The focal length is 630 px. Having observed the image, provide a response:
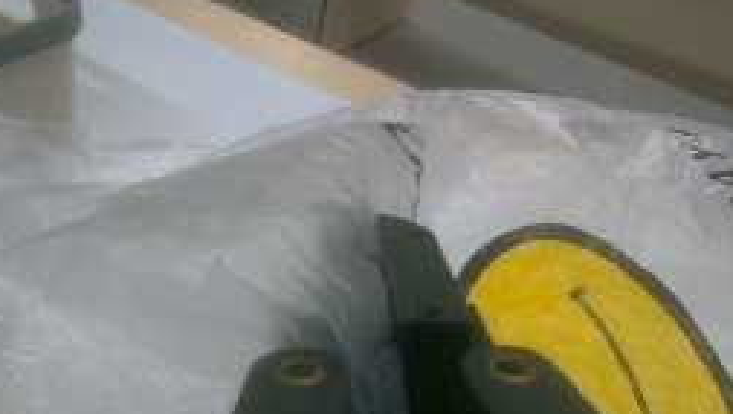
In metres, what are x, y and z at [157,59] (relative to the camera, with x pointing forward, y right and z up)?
(0.449, -0.152, 0.107)

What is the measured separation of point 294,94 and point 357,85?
7.5cm

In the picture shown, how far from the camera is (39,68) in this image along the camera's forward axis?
296mm

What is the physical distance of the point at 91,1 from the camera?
19.58 inches

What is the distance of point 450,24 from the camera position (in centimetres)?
232.2

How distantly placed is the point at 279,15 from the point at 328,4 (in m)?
0.309

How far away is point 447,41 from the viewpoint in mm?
2208

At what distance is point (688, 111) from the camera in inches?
85.04

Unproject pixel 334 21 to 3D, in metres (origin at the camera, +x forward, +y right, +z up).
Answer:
(1.821, -0.094, 0.531)

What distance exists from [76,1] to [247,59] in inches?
7.16

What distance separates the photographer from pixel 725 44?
1.391 metres

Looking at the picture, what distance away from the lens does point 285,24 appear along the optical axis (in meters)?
1.978

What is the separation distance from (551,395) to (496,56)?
7.357 feet

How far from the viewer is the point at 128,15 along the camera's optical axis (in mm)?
491
